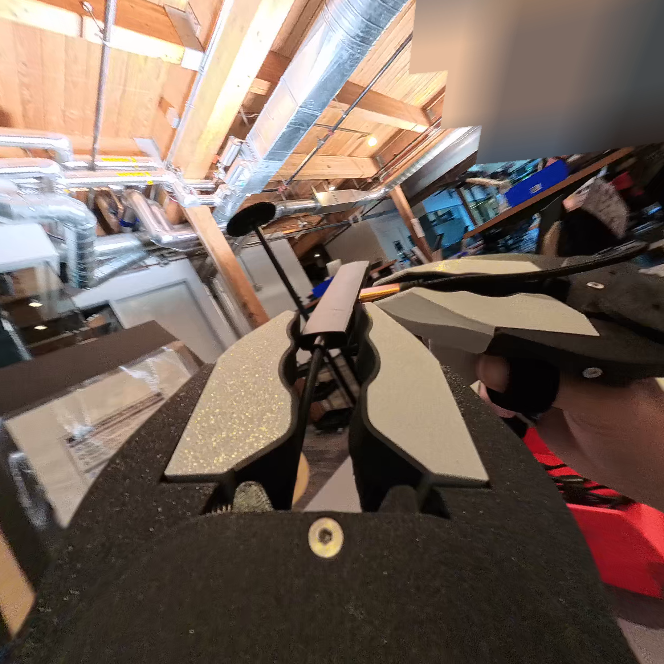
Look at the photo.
- closest to cam between the hub at (335, 300) and point (273, 165)? Tell me briefly.
- Depth-wise, of the hub at (335, 300) and point (273, 165), the nearer is the hub at (335, 300).
- camera to point (502, 324) distance pls
Tell me briefly.
- The camera is separated from point (502, 324) by 0.12 meters.
- is point (347, 553) further away than 0.03 meters from cam
(Y/N)
- Y
